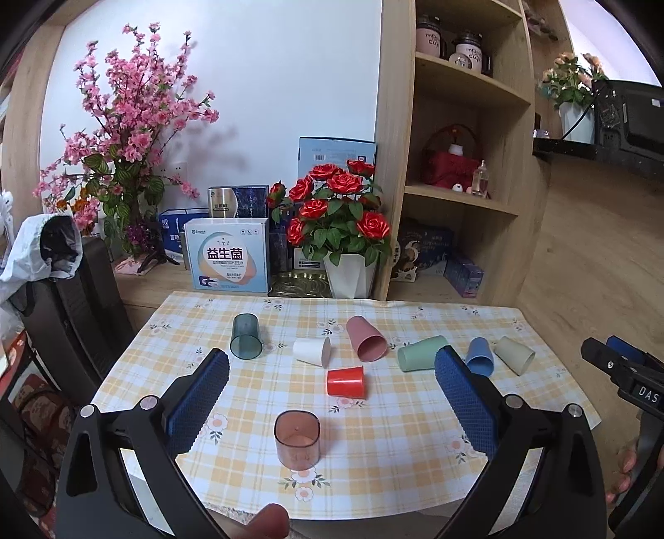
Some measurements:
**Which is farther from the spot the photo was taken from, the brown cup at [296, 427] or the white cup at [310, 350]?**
the white cup

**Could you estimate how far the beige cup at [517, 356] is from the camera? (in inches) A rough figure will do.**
approx. 19 inches

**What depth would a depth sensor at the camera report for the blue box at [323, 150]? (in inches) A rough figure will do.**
approx. 32 inches

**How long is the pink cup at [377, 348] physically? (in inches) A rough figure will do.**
approx. 4 inches

